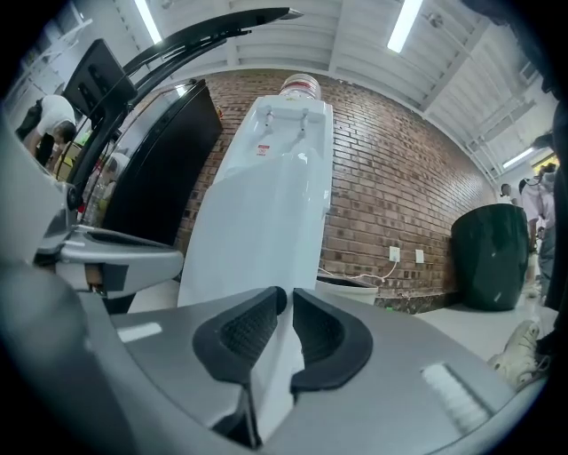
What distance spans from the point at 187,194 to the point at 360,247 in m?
1.009

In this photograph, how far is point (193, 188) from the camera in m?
0.706

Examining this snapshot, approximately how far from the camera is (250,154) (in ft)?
1.170

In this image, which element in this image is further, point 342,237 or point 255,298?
point 342,237

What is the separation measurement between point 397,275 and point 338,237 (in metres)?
0.466

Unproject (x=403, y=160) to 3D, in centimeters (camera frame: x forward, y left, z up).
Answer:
(84.3, -99.8, 54.9)

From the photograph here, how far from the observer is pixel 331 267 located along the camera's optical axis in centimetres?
65.3

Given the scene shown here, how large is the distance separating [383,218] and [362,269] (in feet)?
1.155

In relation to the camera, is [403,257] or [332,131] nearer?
[332,131]

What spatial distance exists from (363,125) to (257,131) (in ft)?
3.540

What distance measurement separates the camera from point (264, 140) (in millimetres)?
369

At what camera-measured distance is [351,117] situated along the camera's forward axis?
2.985 feet

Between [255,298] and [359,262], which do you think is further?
[359,262]

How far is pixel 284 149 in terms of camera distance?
0.363 m

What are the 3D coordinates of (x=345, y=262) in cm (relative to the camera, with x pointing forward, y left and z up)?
(66.0, -32.2, -19.6)

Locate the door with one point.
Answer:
(258, 241)

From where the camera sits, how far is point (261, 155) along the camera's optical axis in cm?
35.6

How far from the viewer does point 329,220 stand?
704mm
